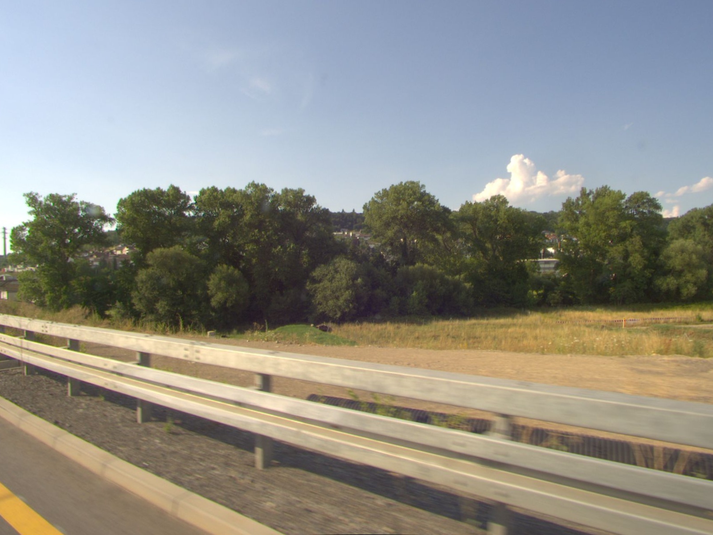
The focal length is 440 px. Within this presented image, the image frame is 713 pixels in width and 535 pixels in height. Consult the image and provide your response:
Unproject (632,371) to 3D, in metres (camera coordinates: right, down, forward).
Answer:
(7.31, 2.64, 11.43)

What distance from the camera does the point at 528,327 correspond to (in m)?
73.1

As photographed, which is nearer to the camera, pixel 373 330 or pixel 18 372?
pixel 18 372

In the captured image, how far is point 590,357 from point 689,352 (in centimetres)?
528

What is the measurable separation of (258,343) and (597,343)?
42.4ft

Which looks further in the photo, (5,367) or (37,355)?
(5,367)

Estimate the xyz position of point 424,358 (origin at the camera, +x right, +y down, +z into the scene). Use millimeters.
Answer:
(2020, 2602, 12937)

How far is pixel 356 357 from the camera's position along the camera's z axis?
1304cm

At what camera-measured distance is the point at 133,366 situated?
1158 cm

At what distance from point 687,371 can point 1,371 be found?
15609 millimetres

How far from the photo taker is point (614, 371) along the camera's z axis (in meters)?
11.5

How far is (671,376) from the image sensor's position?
10837 mm

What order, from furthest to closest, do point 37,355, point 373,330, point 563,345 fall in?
point 373,330 > point 563,345 > point 37,355

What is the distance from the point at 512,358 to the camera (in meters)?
13.1

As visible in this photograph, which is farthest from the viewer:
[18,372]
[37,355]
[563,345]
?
[563,345]

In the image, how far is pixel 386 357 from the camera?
13.0 metres

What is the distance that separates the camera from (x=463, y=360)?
12.8 metres

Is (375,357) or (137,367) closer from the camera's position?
(137,367)

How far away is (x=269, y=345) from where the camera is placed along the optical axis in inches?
618

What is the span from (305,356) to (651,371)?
9529 millimetres

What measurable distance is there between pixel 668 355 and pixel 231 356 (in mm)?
14707

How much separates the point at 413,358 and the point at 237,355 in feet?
17.6

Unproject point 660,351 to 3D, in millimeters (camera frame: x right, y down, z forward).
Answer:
(10452, 2762, 14837)
